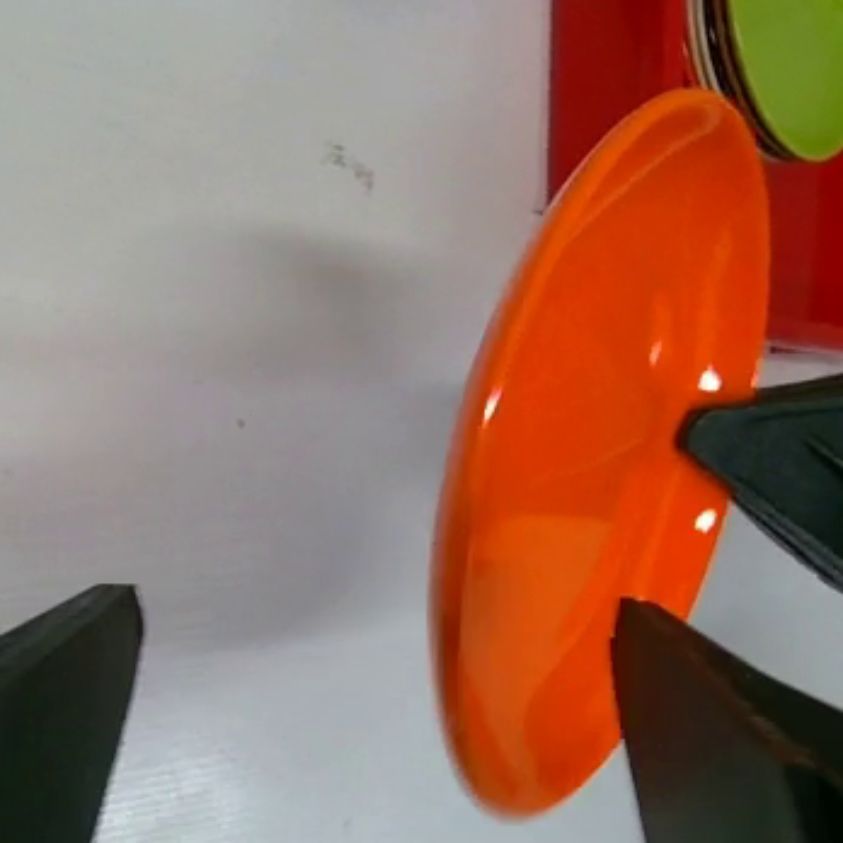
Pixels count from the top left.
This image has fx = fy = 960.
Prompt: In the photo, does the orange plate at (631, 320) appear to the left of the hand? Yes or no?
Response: No.

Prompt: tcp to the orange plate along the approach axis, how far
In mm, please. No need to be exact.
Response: 99 mm.

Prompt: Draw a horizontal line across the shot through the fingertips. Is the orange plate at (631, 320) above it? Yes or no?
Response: Yes.

